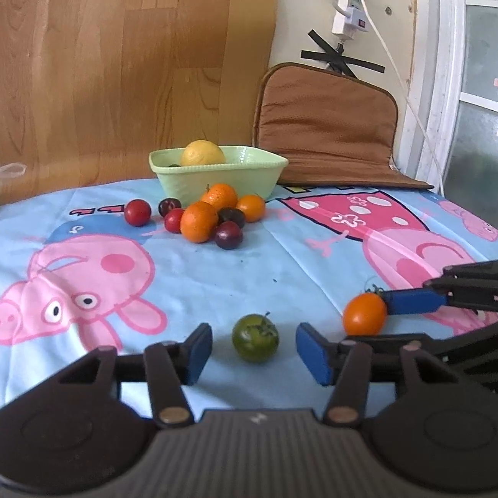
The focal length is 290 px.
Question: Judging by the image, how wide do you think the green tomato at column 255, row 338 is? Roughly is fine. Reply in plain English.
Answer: About 26 mm, judging by the image.

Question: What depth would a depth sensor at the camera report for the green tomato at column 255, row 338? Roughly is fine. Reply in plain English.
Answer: About 146 mm from the camera.

